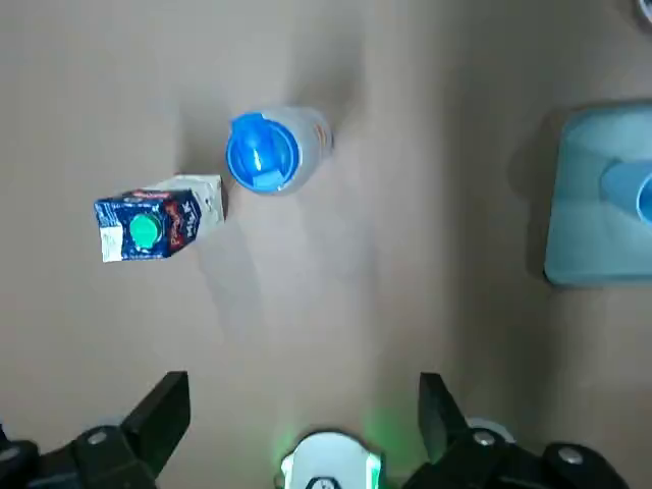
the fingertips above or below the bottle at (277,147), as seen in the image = below
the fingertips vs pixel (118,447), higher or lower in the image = higher
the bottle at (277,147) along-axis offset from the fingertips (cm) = 19.0
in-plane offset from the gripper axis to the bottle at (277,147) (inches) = left: 1.5, up: 4.5
